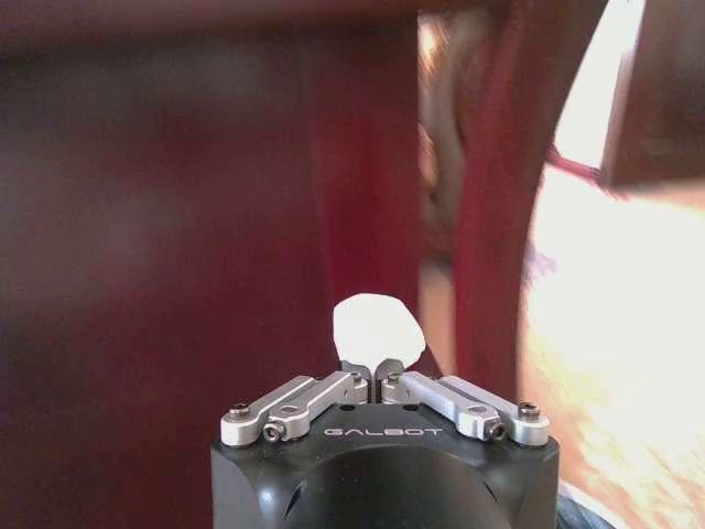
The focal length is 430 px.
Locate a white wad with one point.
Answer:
(378, 328)

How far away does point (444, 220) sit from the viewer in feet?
4.094
